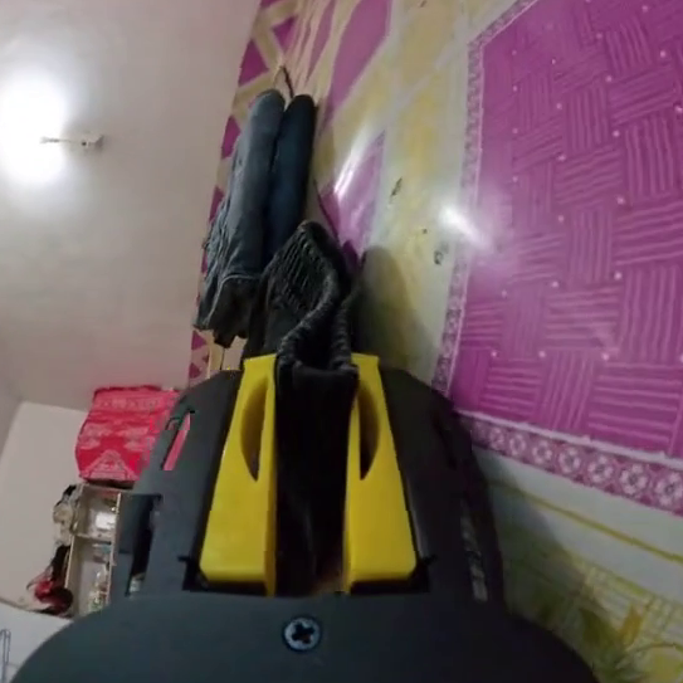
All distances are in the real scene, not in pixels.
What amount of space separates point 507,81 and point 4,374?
4529 mm

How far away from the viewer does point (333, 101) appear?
0.41m

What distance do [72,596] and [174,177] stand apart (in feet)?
10.90

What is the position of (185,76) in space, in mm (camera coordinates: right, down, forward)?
(-791, -1417, 1471)

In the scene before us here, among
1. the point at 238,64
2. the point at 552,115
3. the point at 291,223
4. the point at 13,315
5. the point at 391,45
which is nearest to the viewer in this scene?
the point at 552,115

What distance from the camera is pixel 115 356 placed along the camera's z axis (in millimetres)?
2894

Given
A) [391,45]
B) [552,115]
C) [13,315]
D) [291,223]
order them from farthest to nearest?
[13,315] → [291,223] → [391,45] → [552,115]

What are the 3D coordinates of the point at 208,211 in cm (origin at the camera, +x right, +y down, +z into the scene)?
(-84.3, -83.9, 210.5)

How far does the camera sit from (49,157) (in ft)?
5.05

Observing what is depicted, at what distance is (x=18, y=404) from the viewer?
10.189ft

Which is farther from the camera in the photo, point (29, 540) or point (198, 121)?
point (29, 540)

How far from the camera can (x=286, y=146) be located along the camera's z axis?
0.41m

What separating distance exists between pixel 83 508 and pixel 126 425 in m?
0.95

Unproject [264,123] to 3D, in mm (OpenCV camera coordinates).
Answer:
(-94, -281, 406)

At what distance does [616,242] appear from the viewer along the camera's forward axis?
83mm

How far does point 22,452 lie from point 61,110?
3.50m

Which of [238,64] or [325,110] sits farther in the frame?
[238,64]

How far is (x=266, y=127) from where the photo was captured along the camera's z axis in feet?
1.32

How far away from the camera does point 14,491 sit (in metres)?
2.51

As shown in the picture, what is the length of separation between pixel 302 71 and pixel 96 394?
3.66m

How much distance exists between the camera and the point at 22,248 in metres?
1.90

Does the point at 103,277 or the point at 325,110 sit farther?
the point at 103,277

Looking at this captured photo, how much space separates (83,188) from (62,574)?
10.422ft
